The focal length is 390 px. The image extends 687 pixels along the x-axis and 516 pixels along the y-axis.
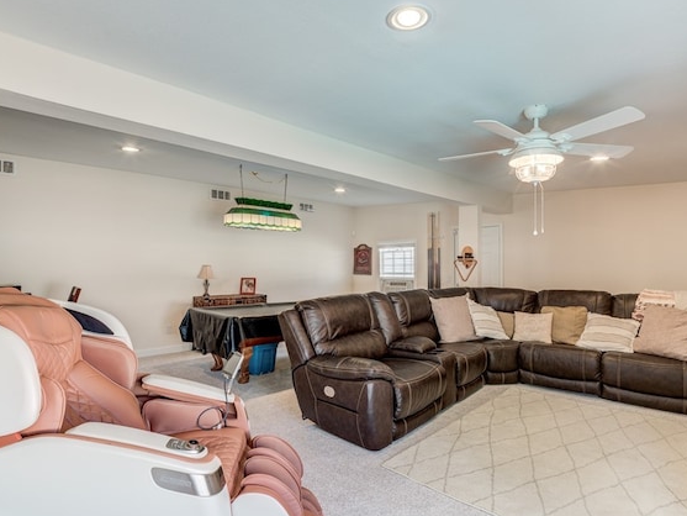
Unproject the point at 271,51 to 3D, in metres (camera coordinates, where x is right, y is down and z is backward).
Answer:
(-0.39, -1.13, -2.19)

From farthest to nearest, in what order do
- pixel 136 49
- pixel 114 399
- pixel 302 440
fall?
pixel 302 440, pixel 136 49, pixel 114 399

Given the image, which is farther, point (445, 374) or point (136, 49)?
point (445, 374)

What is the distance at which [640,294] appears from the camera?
170 inches

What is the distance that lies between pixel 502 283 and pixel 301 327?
4856 mm

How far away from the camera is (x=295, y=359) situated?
10.4 feet

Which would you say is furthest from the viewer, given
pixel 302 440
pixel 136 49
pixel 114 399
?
pixel 302 440

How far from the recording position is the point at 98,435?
4.18 feet

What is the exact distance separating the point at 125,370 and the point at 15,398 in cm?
65

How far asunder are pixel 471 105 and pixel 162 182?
4621 millimetres

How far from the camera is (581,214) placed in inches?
241

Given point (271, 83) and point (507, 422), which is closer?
point (271, 83)

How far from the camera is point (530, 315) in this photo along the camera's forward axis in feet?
15.2

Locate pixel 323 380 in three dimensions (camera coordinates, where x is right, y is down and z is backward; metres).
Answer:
(-0.15, 0.94, -2.95)

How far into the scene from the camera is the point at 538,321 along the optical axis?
4.50 meters

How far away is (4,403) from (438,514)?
1975 millimetres

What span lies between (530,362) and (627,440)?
51.2 inches

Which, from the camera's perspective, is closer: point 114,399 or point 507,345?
point 114,399

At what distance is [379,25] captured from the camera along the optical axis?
1926mm

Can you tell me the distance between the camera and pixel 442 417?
3.30m

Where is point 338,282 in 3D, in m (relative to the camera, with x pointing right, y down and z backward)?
(-0.10, 0.53, -8.40)

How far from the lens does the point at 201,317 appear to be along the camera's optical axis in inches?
182

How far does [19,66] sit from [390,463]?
3145mm
